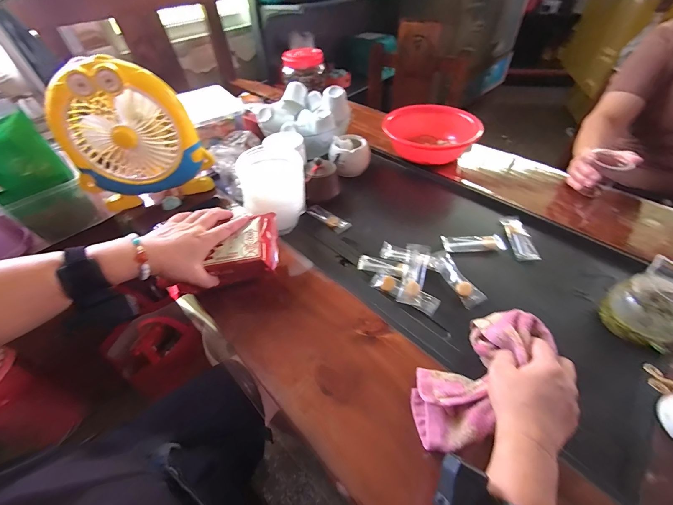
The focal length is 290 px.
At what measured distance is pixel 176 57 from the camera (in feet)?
4.497

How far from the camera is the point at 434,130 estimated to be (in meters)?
0.745

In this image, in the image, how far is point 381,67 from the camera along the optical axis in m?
1.415

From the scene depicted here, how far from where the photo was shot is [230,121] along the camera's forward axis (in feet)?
2.469

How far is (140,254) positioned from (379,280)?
13.76 inches

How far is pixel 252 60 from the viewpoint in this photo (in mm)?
1600

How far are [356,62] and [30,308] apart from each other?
7.111 feet

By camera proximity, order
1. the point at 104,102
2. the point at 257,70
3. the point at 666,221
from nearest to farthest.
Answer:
the point at 666,221 < the point at 104,102 < the point at 257,70

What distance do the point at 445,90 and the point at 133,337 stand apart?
1619mm

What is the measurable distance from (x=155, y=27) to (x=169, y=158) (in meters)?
0.952

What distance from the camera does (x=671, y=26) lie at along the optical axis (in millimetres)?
746

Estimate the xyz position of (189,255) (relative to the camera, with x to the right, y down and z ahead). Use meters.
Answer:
(-0.206, 0.004, 0.404)

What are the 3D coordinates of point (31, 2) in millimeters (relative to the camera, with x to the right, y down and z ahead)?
(-965, -791, 915)

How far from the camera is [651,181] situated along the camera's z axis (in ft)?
2.901

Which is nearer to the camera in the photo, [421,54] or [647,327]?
[647,327]

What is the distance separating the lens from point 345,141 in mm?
702

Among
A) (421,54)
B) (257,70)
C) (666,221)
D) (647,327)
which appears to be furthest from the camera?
(257,70)

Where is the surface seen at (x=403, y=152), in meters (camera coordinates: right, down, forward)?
(0.167, -0.247, 0.712)

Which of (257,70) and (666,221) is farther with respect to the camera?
(257,70)

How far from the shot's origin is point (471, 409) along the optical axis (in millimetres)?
322

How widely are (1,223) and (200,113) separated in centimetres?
52.3

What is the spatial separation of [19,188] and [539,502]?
938 millimetres

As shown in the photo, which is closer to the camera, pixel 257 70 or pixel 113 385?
pixel 113 385
